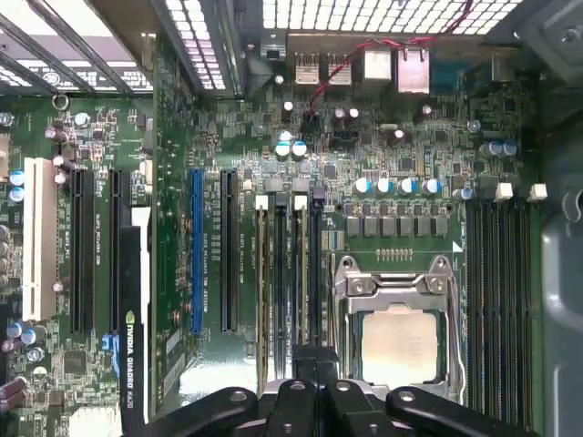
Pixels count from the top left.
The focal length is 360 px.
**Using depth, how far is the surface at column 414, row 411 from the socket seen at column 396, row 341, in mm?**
Around 107 mm.

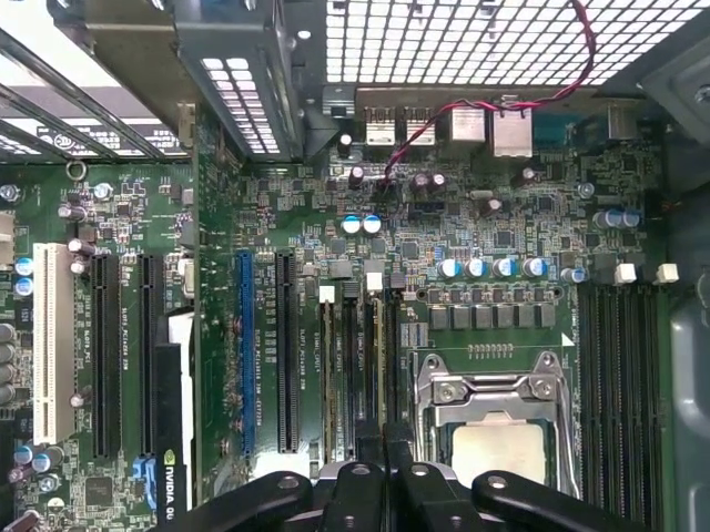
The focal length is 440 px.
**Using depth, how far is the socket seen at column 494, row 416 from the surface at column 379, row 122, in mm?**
Around 143 mm.

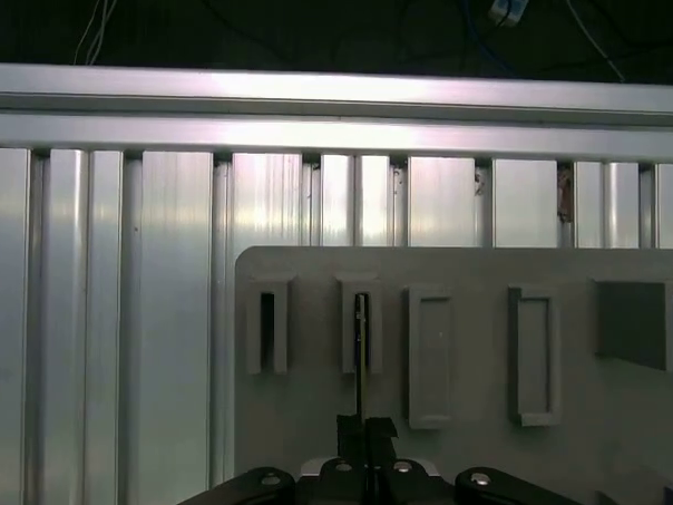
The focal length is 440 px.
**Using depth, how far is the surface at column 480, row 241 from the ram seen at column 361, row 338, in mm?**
Around 78 mm.

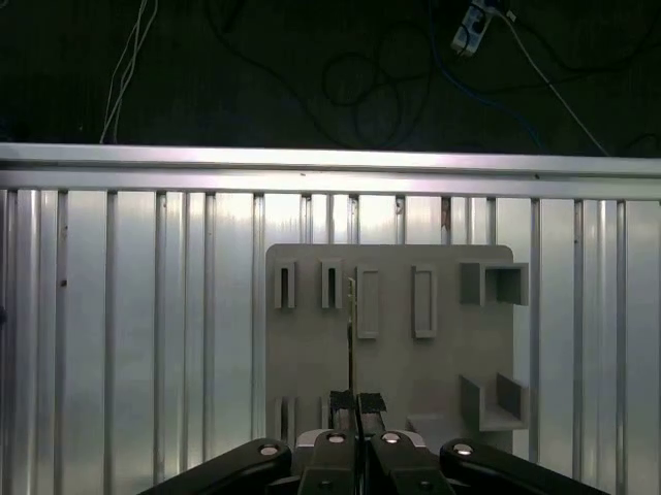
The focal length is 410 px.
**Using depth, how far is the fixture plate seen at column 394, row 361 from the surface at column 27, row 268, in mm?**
Around 308 mm.

